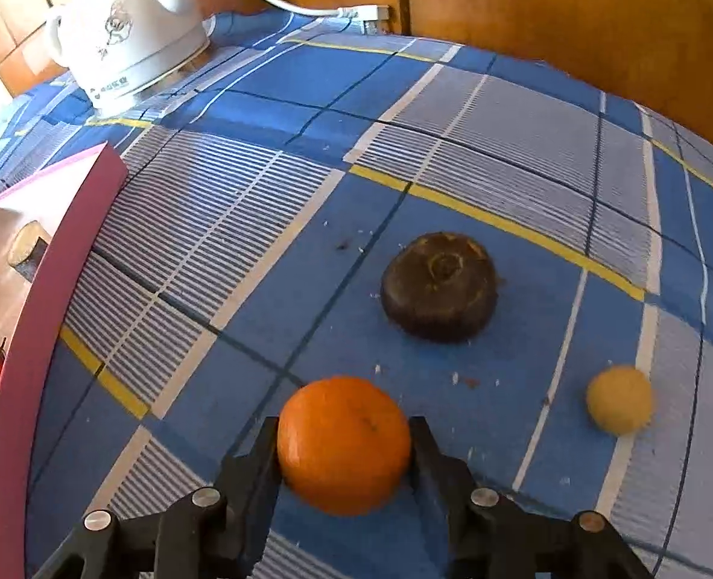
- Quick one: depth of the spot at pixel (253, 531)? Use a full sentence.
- The spot at pixel (253, 531) appears at a camera distance of 6.6 centimetres.
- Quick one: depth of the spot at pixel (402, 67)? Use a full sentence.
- The spot at pixel (402, 67) appears at a camera distance of 25.3 centimetres.
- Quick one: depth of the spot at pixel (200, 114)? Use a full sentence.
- The spot at pixel (200, 114) appears at a camera distance of 23.9 centimetres.
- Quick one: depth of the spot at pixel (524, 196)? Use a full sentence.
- The spot at pixel (524, 196) appears at a camera distance of 17.3 centimetres.
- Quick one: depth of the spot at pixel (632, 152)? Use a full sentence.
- The spot at pixel (632, 152) appears at a camera distance of 19.1 centimetres.
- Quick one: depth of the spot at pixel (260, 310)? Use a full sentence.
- The spot at pixel (260, 310) appears at a camera distance of 15.0 centimetres.
